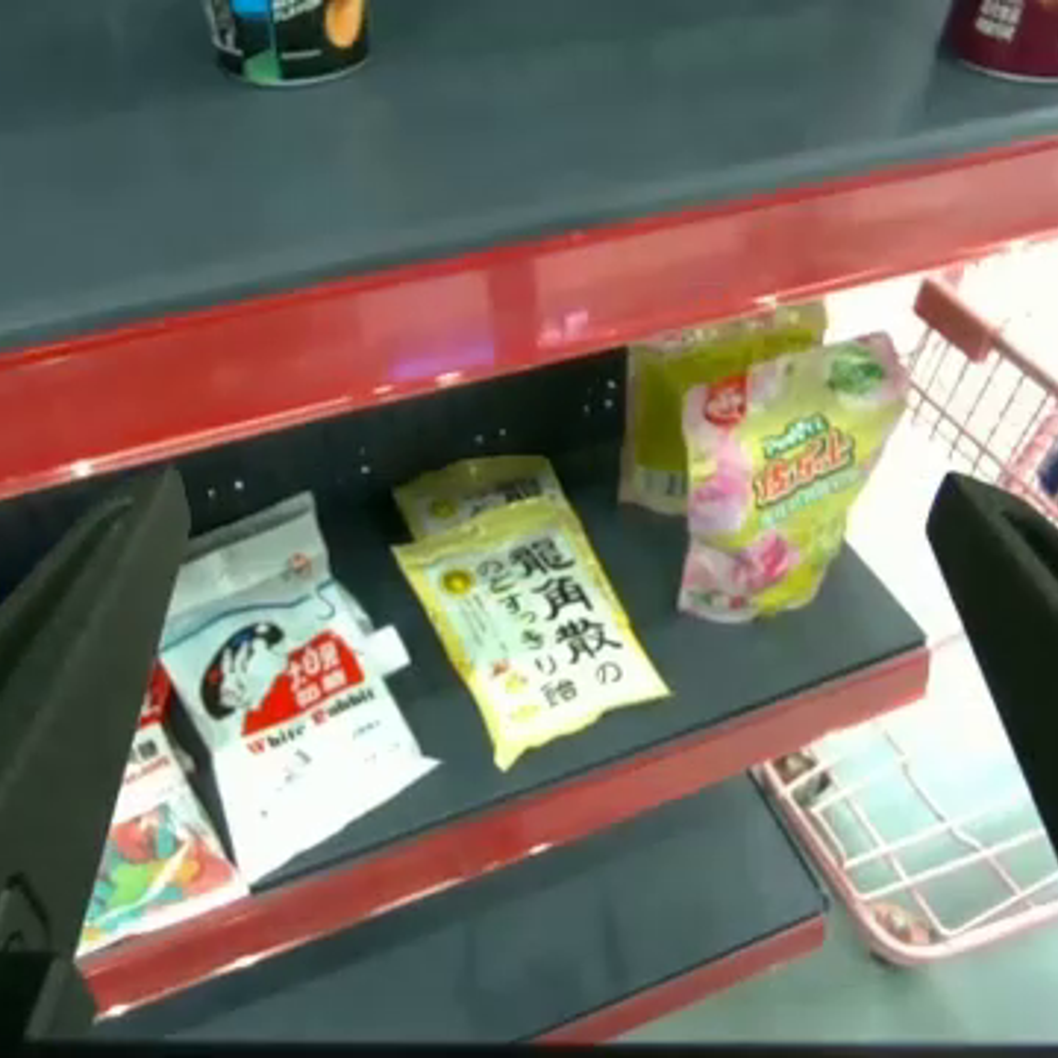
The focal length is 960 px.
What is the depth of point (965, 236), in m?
0.358
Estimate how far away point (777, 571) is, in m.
0.677
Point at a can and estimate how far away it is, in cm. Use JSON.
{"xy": [289, 42], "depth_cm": 37.2}
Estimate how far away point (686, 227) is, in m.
0.318
